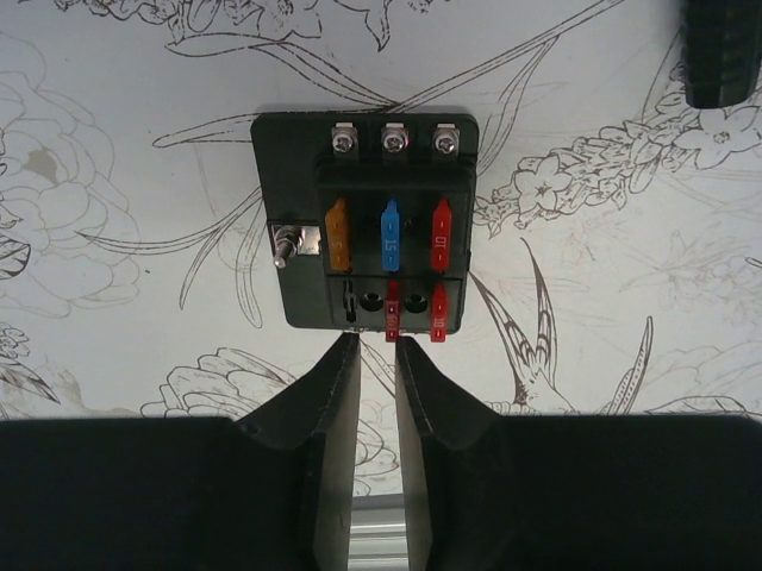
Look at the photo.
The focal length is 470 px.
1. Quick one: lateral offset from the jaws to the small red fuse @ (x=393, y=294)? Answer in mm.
right 10 mm
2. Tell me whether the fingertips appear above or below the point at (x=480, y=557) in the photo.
above
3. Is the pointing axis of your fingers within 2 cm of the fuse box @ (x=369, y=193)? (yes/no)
no
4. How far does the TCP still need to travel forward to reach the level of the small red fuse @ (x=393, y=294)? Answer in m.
~0.015 m
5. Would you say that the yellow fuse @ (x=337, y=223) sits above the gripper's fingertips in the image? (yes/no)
yes
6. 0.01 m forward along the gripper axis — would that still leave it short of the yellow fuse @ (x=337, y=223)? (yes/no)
yes
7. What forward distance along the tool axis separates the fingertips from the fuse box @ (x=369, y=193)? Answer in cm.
~2.6 cm
